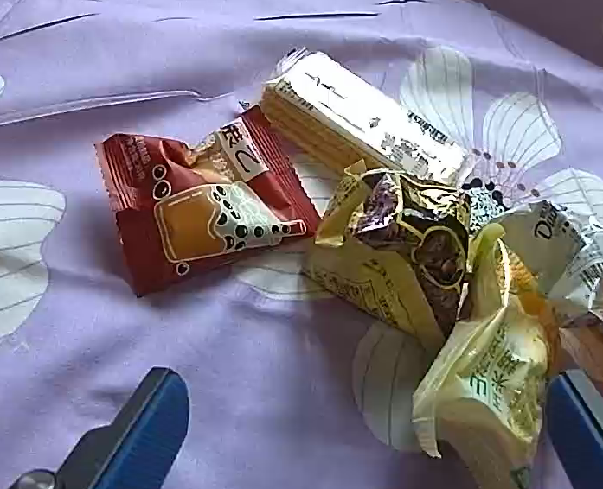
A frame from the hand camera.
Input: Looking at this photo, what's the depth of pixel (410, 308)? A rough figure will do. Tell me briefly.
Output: Approximately 191 millimetres.
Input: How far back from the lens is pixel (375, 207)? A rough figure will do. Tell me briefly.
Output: Its depth is about 174 millimetres.
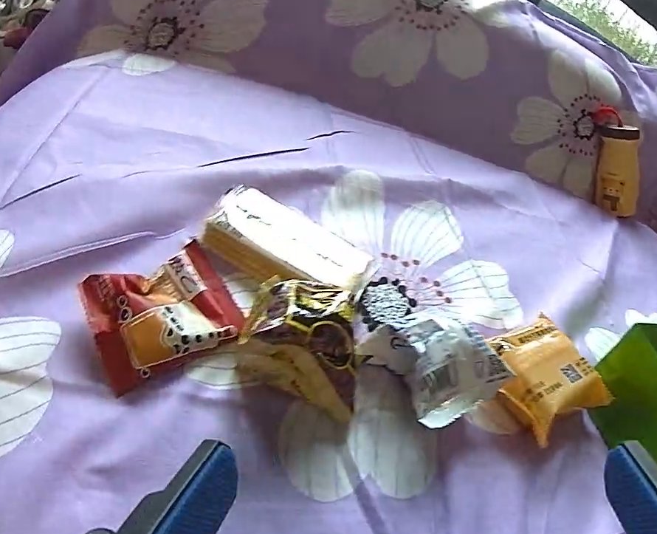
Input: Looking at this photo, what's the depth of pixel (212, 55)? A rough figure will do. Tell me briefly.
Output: Approximately 495 millimetres.
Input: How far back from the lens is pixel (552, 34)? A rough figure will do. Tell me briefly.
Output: Its depth is about 557 millimetres.
